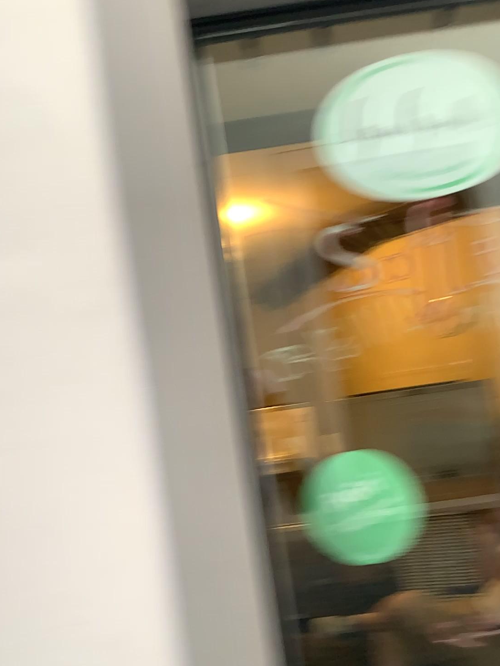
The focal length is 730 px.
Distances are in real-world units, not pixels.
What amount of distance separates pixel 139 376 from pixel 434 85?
106 centimetres

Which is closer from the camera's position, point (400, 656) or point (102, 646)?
point (102, 646)

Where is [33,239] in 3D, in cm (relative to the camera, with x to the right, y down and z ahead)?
(-46, -20, 153)

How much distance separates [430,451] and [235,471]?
2.31 m

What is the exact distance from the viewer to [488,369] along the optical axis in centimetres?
429

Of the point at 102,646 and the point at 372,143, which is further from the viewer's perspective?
the point at 372,143

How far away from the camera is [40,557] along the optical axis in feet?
4.82

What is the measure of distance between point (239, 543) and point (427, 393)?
2.42 metres

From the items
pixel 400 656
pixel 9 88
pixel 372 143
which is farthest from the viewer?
pixel 400 656

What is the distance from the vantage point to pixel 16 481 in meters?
1.48

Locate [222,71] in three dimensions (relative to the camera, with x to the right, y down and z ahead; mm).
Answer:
(-88, -819, 2309)

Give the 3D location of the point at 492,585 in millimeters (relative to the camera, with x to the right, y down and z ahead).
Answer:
(1030, 1072, 3102)

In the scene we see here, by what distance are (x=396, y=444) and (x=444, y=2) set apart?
2.38m

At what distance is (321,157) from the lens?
187 cm

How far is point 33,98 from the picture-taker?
5.10 ft

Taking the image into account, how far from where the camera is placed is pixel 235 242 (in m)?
4.68

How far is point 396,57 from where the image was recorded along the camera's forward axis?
196 cm

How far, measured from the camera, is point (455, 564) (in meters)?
3.52

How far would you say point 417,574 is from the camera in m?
3.65

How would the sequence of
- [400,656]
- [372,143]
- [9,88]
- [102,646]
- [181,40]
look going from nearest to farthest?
[102,646], [9,88], [181,40], [372,143], [400,656]

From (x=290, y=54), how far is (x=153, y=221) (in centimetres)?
103

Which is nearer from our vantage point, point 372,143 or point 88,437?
point 88,437

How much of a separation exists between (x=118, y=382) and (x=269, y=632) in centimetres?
73
